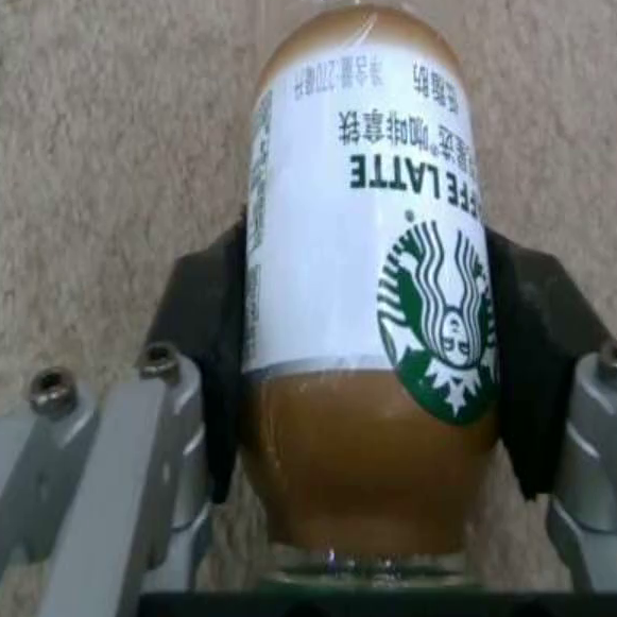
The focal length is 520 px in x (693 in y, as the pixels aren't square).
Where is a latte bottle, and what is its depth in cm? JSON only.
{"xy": [372, 360], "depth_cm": 8.7}
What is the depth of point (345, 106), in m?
0.102
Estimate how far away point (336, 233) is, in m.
0.094
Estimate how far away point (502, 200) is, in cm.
13.8
